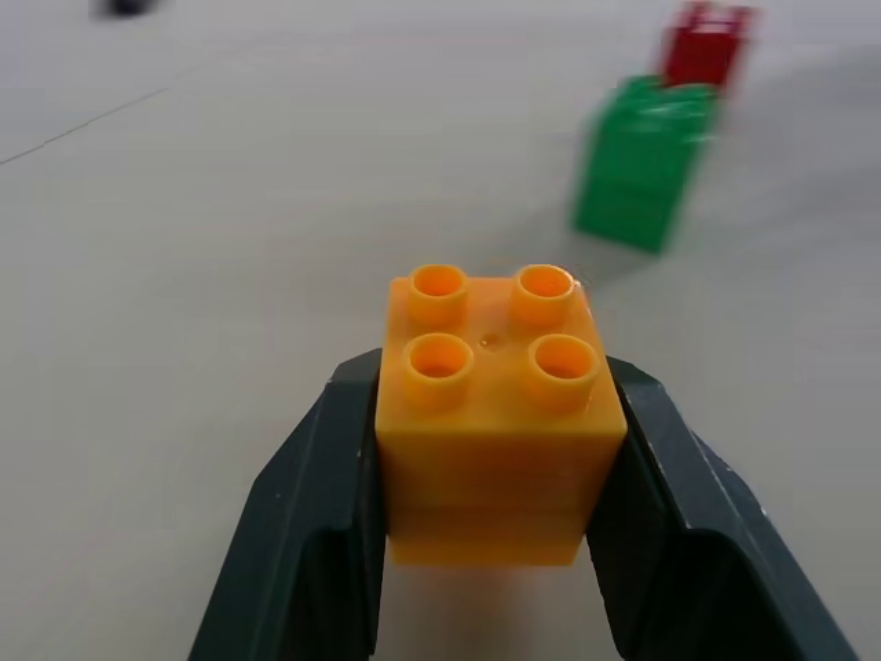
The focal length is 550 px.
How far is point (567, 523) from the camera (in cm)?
7.8
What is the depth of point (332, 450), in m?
0.07
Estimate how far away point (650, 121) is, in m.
0.16
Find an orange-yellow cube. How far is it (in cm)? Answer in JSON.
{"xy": [503, 427], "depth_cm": 6.7}
